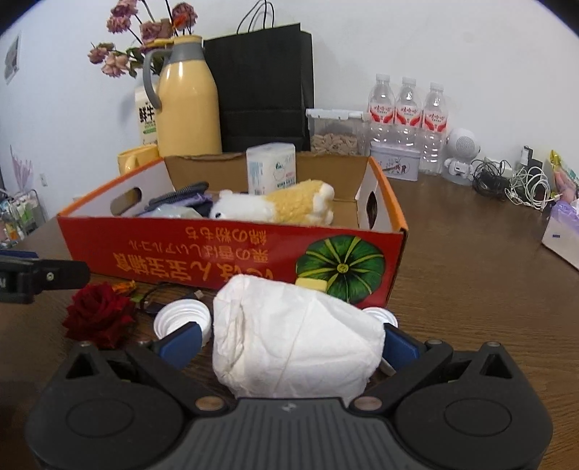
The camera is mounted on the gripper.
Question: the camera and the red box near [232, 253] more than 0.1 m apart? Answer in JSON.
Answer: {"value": true}

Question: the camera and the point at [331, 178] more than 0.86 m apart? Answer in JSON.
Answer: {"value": false}

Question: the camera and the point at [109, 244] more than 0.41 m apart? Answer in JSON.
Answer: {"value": false}

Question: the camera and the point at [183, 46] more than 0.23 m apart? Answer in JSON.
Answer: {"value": true}

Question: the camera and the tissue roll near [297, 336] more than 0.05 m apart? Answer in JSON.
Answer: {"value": true}

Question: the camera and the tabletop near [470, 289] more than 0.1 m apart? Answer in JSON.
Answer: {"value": true}

